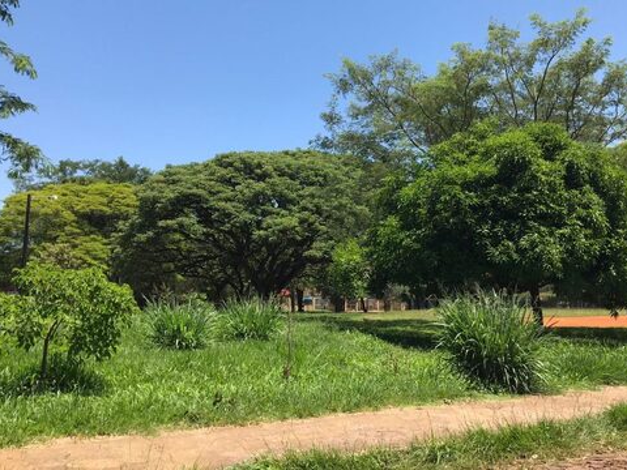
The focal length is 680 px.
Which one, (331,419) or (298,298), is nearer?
(331,419)

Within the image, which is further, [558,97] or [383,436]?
[558,97]

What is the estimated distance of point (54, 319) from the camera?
8.53 meters

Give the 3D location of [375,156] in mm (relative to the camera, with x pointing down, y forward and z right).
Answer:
(-3494, 30096, 2739)

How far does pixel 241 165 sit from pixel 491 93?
14543 millimetres

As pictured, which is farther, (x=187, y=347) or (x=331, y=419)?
(x=187, y=347)

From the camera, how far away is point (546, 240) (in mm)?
15484

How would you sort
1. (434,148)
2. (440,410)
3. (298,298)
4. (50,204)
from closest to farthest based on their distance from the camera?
(440,410) < (434,148) < (50,204) < (298,298)

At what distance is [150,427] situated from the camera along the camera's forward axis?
713 cm

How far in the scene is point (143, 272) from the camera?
39.5 metres

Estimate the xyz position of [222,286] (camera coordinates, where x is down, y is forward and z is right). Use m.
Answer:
(3.64, 47.90, -6.41)

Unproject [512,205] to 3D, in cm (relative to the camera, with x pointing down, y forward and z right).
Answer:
(-70, 1626, 474)

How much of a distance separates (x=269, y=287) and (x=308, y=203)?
7.18 metres

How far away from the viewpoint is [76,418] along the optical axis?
713cm

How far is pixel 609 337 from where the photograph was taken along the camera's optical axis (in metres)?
20.9

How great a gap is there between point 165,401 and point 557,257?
33.5 ft

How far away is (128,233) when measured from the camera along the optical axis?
37446 millimetres

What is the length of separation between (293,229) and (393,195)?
47.0 feet

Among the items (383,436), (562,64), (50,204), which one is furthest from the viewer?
(50,204)

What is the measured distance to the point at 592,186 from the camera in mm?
17522

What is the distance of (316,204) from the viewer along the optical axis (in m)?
35.3

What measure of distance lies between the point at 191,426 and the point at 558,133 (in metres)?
14.0

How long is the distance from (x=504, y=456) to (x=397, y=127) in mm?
24485
